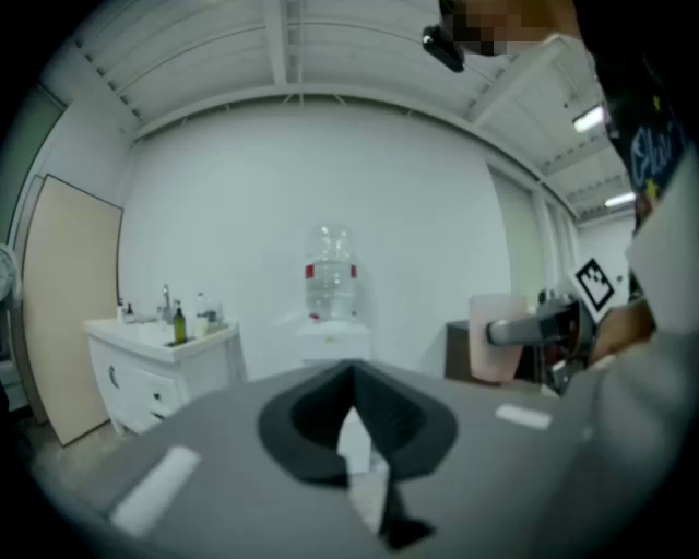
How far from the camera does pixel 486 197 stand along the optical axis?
4.167ft

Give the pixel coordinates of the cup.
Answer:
(496, 363)

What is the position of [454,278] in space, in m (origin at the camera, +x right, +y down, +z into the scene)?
(0.772, 0.005, 1.105)

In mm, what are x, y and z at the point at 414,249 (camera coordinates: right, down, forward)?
(425, -193, 1049)

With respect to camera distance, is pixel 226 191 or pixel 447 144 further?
pixel 447 144

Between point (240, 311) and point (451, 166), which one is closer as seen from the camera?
point (240, 311)

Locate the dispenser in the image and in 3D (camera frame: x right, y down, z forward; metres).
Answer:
(333, 329), at (-0.068, 0.203, 0.638)

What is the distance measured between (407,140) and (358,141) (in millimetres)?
465

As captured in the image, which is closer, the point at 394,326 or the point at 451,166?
the point at 394,326

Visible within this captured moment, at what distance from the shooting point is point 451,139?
1.252m

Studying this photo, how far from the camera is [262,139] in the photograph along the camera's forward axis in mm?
879

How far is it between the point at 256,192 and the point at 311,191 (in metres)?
0.346

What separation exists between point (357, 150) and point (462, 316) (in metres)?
1.461

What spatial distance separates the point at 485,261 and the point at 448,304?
1.909 feet

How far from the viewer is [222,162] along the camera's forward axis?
81.3cm

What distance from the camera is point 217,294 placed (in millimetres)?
788

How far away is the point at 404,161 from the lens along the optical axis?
1.091m

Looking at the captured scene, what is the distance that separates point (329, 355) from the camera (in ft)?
1.954

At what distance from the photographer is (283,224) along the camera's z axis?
34.98 inches
